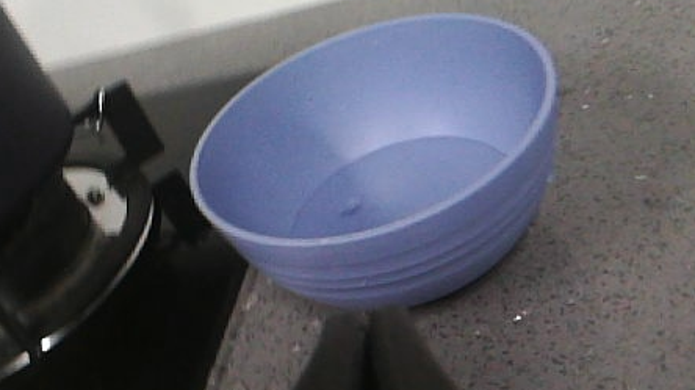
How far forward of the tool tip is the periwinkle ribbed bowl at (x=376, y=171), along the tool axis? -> 23.9cm
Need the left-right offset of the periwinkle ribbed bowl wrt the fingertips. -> right by 0.6cm
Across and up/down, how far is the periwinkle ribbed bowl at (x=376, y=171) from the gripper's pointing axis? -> right by 0.6cm; down by 6.2cm
